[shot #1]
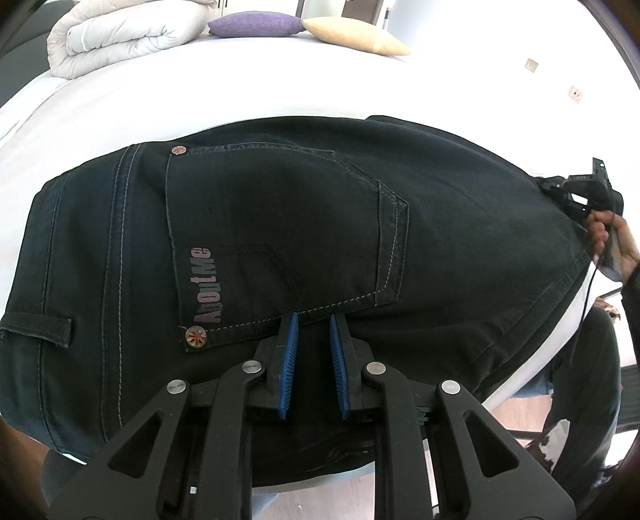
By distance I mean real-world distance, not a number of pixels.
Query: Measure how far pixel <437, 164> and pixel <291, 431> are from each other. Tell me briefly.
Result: Around 221 millimetres, point to point.
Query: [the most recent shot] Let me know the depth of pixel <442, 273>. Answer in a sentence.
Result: Its depth is about 140 millimetres.
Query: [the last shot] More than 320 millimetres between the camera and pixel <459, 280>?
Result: No
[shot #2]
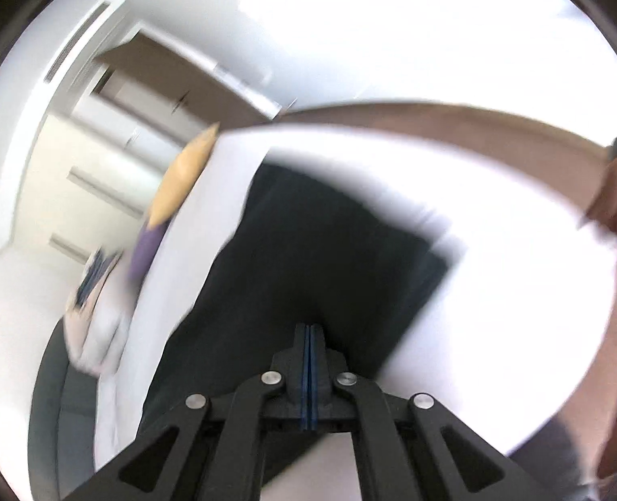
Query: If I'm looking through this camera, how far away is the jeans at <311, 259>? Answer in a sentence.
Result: It's 163 millimetres away.
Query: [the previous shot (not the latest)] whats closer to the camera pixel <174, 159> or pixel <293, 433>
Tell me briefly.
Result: Going with pixel <293, 433>.
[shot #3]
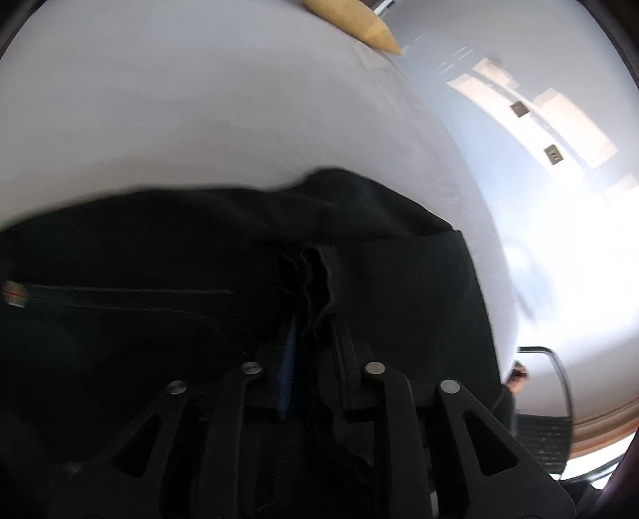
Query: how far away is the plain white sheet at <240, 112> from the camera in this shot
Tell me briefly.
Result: Looks like 206 millimetres.
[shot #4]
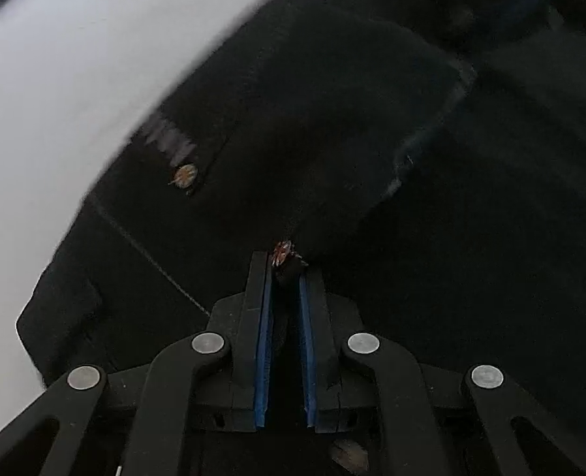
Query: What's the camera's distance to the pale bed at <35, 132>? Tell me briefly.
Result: Depth: 352 millimetres.
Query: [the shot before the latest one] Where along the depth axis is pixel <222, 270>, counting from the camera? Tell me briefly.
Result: Roughly 129 millimetres from the viewpoint.
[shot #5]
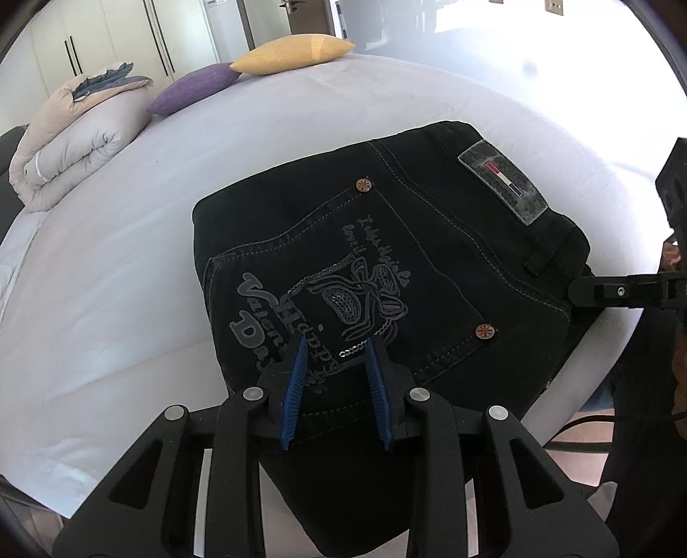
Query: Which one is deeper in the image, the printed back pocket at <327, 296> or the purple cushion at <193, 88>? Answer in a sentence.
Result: The purple cushion is more distant.
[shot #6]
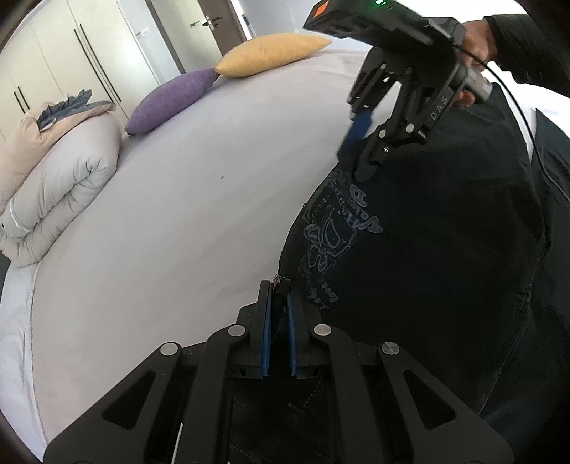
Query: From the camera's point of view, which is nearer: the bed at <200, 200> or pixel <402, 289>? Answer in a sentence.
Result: I'd say pixel <402, 289>.
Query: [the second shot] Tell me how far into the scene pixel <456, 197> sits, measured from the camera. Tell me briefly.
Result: About 140 millimetres.
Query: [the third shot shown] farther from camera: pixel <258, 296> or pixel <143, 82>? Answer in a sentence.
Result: The farther one is pixel <143, 82>.
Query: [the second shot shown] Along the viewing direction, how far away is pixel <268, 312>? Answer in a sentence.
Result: That's 166 millimetres.
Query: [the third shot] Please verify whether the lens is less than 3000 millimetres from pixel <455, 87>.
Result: Yes
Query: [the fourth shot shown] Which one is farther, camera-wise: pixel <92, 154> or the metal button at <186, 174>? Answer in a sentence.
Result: Pixel <92, 154> is deeper.
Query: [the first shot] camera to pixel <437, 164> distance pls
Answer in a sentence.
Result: I'd say 188 millimetres.
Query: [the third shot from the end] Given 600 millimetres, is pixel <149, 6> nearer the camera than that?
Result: Yes
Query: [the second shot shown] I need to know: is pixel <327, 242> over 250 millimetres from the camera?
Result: No
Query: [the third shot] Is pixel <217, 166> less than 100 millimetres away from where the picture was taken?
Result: No
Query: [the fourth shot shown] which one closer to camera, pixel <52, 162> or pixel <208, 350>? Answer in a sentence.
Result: It looks like pixel <208, 350> is nearer.
